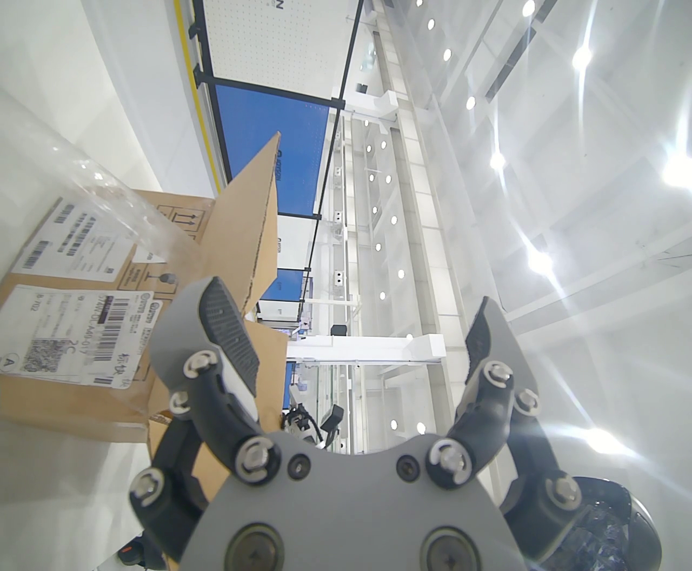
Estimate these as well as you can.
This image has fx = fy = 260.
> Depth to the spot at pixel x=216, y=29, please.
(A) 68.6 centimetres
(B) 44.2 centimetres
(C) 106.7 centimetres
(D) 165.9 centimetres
(D)
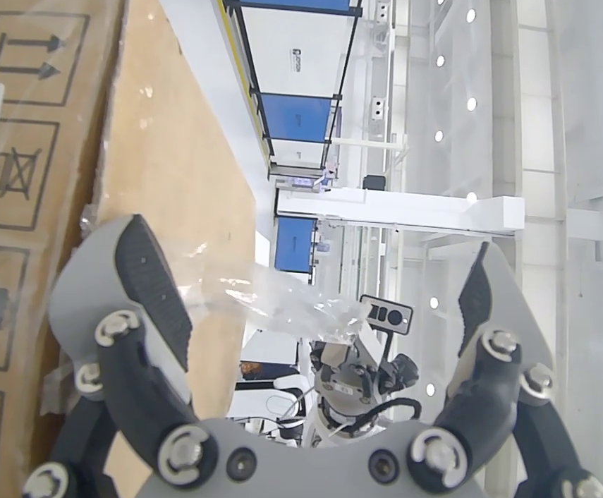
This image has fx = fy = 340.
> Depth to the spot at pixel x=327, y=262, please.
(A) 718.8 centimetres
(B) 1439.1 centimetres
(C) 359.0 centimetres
(A)
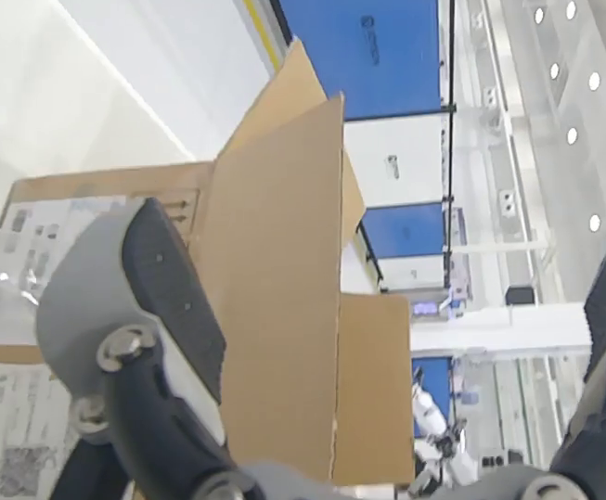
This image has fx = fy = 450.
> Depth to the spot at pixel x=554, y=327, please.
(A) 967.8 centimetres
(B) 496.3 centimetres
(B)
